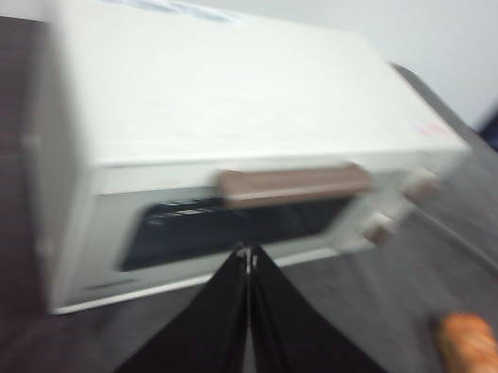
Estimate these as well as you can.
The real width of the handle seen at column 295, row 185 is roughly 2.4cm.
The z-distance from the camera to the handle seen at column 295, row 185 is 30.0cm.
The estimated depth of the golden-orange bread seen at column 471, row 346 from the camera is 47.2cm.
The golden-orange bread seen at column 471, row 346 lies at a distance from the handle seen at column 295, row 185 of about 33.1cm.
